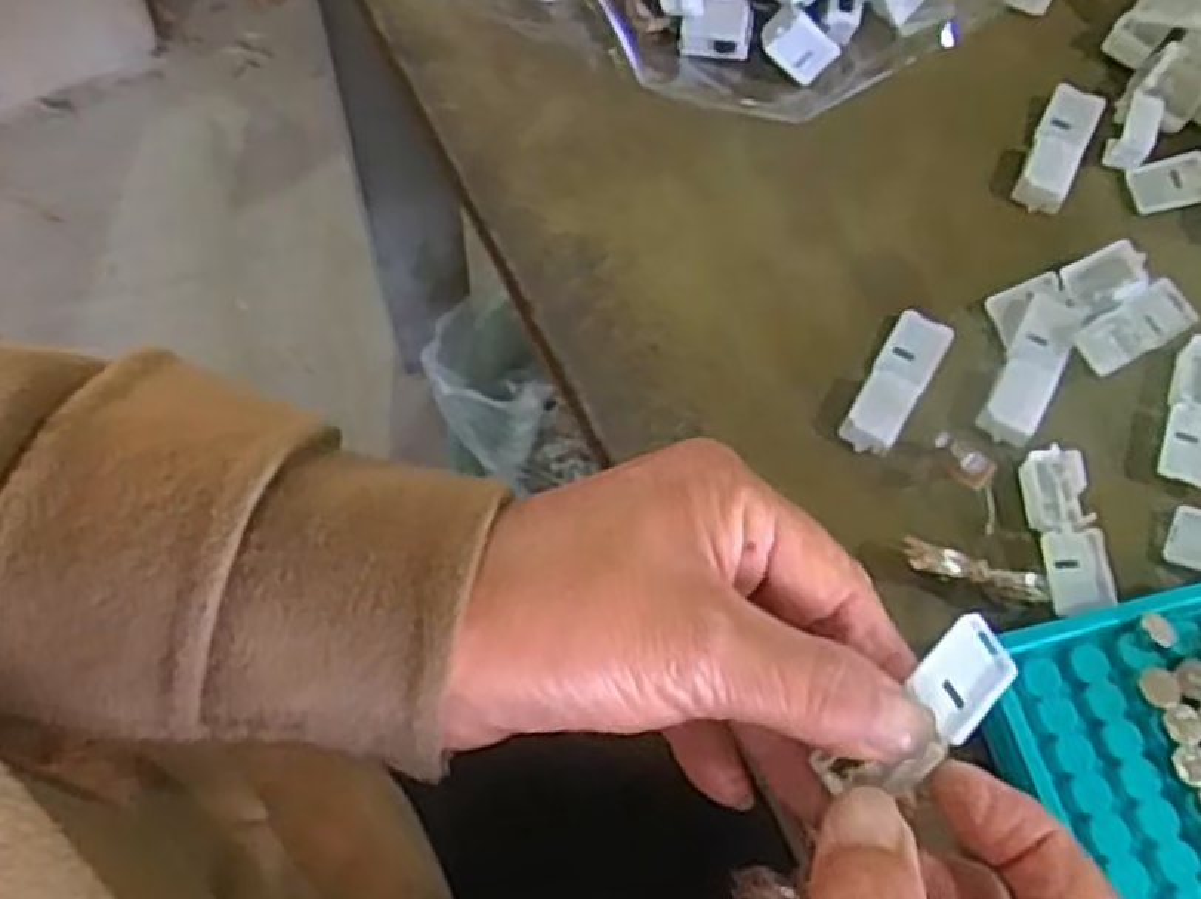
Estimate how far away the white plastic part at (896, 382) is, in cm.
39.5
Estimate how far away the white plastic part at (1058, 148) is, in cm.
43.6
